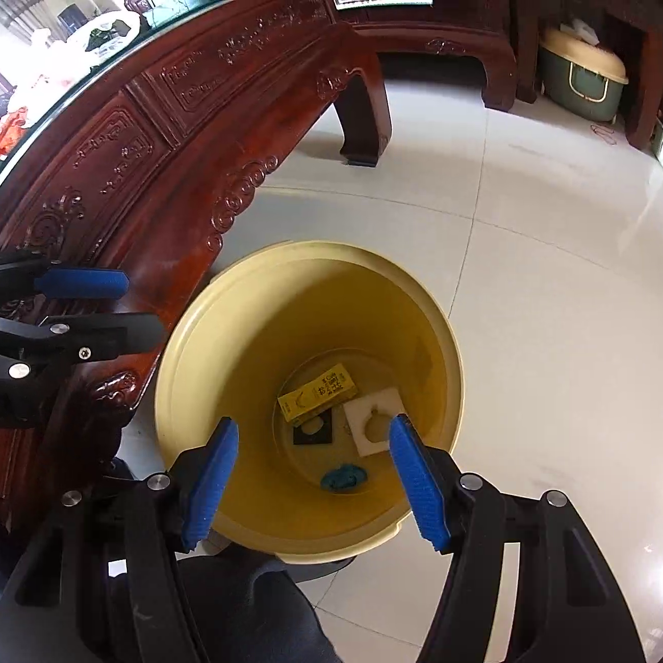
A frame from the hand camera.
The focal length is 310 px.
End to end, the yellow carton spans about one hundred eighteen millimetres.
Width-wise, the yellow carton comes in at forty-nine millimetres.
Looking at the yellow bin and the yellow carton, the camera sits closer to the yellow bin.
